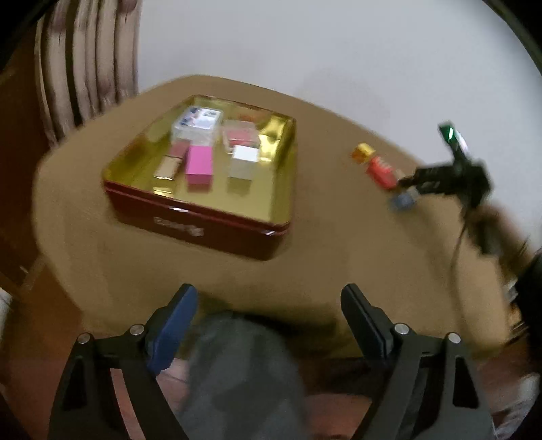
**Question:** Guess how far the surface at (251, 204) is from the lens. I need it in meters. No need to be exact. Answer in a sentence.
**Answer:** It's roughly 0.25 m from the lens.

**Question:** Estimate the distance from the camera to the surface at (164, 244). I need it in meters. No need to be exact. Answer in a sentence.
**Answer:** I'd say 0.19 m.

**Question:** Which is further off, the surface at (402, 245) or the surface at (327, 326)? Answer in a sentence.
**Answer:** That's the surface at (402, 245).

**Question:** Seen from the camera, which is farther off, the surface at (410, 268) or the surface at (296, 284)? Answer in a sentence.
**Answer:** The surface at (410, 268) is deeper.

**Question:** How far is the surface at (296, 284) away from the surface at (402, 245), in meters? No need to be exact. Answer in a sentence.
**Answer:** The distance is about 0.20 m.

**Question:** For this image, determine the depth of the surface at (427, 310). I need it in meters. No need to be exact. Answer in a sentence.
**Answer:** The surface at (427, 310) sits about 0.23 m away.

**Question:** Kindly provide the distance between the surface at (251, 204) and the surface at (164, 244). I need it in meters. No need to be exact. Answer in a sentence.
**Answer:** They're about 0.11 m apart.

